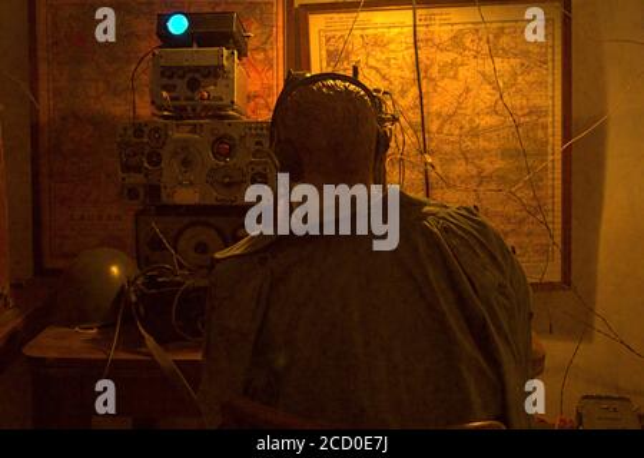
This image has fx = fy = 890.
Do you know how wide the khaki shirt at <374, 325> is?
0.48 meters.
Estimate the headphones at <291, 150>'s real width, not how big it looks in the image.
0.18 meters.
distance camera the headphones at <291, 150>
1.42 meters.
